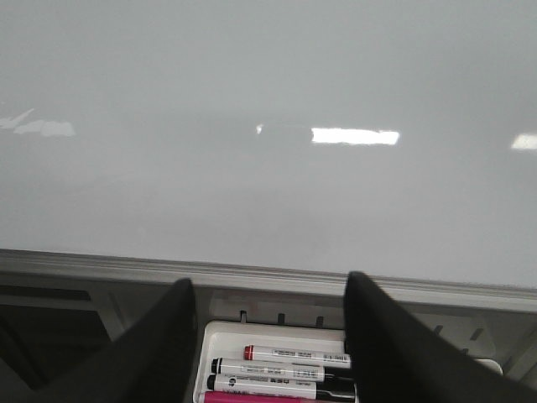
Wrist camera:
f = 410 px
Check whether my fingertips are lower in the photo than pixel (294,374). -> No.
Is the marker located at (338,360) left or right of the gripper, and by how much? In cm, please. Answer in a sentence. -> The side offset from the fingertips to the marker located at (338,360) works out to 7.0 centimetres to the right.
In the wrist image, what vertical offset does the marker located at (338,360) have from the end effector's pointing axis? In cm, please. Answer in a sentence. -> In the wrist view, the vertical jog that puts the tool tip in line with the marker located at (338,360) is 23.4 centimetres down.
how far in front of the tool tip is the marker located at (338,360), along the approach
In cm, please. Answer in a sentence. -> Projected onto the approach axis, the distance from the fingertips to the marker located at (338,360) comes to 23.2 centimetres.
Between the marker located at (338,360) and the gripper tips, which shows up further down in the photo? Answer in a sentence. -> The marker located at (338,360) is further down in the photo.
